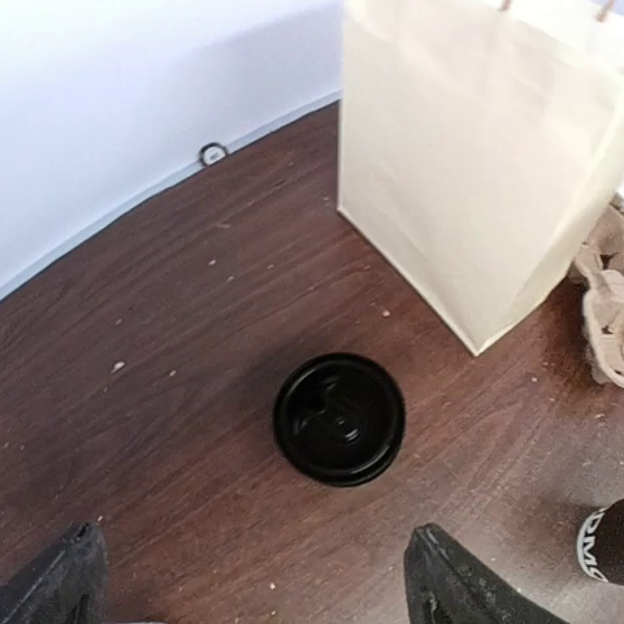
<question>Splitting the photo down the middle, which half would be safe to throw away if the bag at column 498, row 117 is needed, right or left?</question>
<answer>left</answer>
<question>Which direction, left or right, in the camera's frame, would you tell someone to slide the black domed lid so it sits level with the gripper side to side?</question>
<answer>left</answer>
